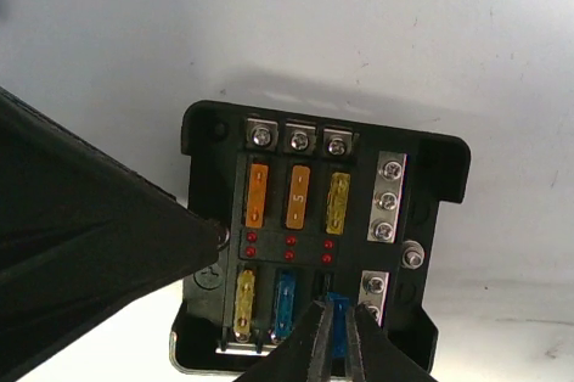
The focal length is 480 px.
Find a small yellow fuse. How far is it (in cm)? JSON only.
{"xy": [339, 180], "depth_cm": 15.3}
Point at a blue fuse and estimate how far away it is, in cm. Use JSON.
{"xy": [286, 284], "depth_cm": 16.0}
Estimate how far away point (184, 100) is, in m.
0.166
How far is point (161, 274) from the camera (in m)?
0.137
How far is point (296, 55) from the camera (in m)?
0.168
